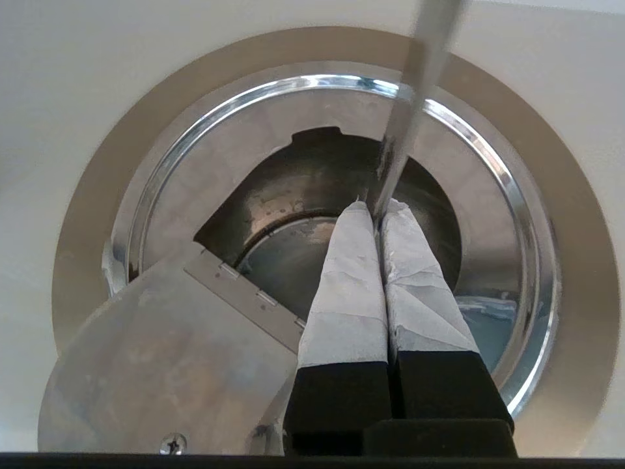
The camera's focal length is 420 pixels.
How far away from the viewer does the point at 40,348 sit (centimeters)? Number only. Answer: 21.6
How far away from the viewer does the point at 562,225 sit (centimeters)? Number only. Answer: 24.9
How far away from the viewer does the point at 611,62 sit (centimeters)? Number only. Answer: 29.2
How far away from the viewer does the point at 91,68 sit (centimeters)? Number only. Answer: 27.9
How far away from the viewer does the point at 114,254 sit (centimeters)? Number only. Answer: 23.2
How far away from the viewer does the point at 521,344 sit (centimeters)? Number only. Answer: 22.5
Judge whether the point at 375,131 lies more than 20 cm away from the camera. Reply YES or NO. Answer: YES
